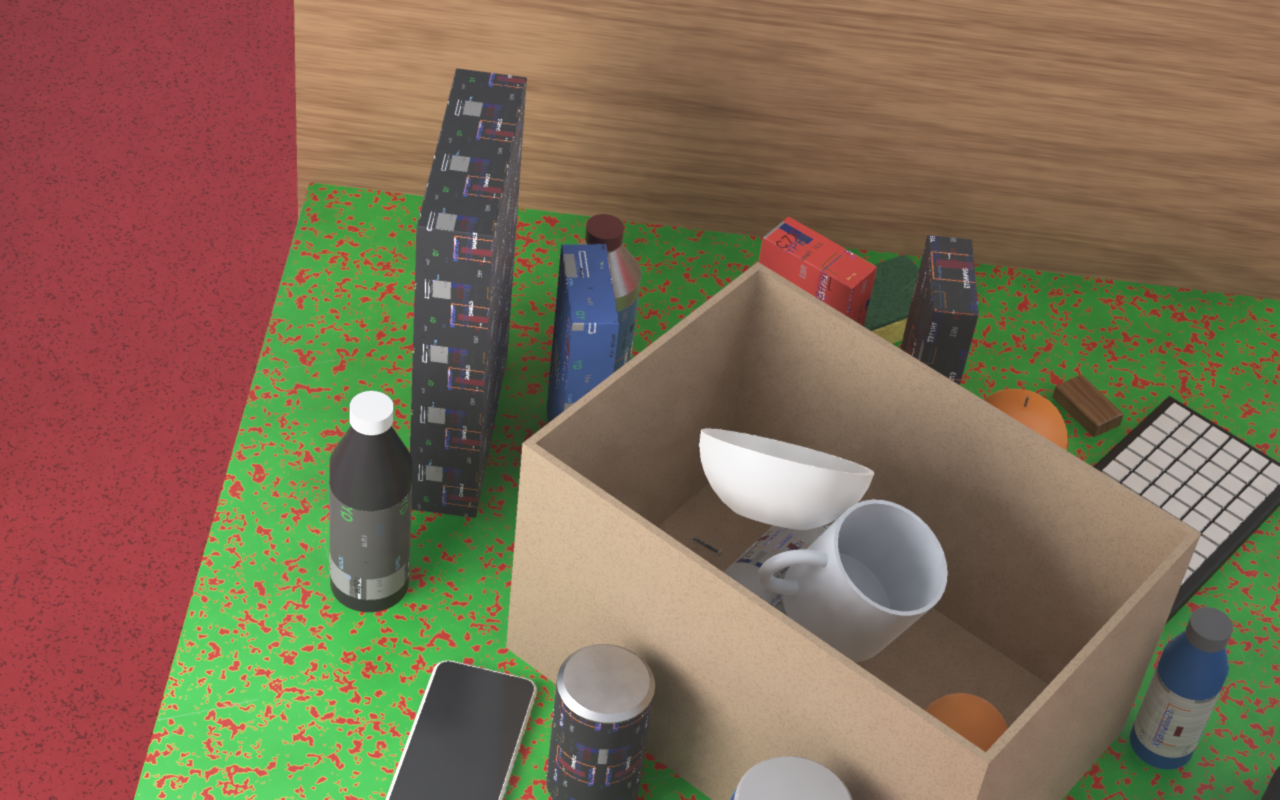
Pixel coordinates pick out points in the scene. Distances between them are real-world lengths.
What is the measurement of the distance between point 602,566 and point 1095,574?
35.3cm

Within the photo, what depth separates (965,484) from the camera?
1672mm

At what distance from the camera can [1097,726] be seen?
161.9 centimetres

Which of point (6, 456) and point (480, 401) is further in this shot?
point (6, 456)

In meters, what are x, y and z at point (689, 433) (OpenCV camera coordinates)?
(0.038, 0.025, 1.755)

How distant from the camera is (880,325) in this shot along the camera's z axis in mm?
1947

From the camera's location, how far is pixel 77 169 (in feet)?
10.07

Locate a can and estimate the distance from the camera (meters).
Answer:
(600,724), 1.524 meters

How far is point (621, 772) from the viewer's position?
1568 millimetres

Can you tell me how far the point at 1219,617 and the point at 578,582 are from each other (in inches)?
17.60

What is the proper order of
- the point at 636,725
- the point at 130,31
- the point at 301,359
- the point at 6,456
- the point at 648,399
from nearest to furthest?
1. the point at 636,725
2. the point at 648,399
3. the point at 301,359
4. the point at 6,456
5. the point at 130,31

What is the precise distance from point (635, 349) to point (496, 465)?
0.594 feet

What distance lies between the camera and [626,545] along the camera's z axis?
1.53 m

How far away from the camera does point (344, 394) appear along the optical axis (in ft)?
6.16

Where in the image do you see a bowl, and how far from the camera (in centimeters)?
(780, 479), 153.2 centimeters

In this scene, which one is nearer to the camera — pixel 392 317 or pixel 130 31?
pixel 392 317

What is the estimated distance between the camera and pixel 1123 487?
5.166 ft

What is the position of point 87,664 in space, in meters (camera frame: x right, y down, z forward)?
(-0.599, 0.287, 2.501)

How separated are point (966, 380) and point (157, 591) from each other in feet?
3.46
